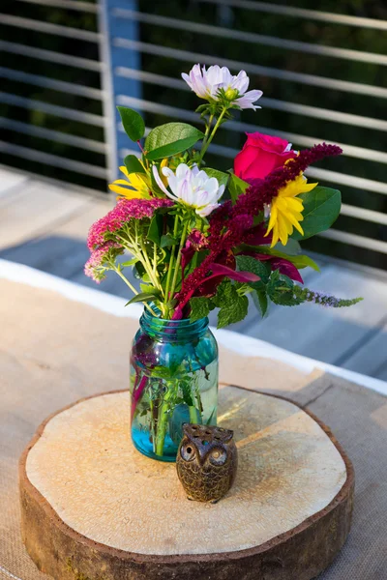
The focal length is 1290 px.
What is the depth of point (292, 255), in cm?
118.5
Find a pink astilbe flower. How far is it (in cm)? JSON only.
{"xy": [123, 217], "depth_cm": 114.2}
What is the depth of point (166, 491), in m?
1.229
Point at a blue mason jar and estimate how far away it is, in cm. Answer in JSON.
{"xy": [171, 382], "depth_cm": 121.4}
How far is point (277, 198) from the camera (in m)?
1.105
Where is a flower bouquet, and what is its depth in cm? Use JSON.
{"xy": [204, 250], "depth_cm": 118.4}
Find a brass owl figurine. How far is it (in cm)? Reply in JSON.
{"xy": [206, 462], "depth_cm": 118.5}
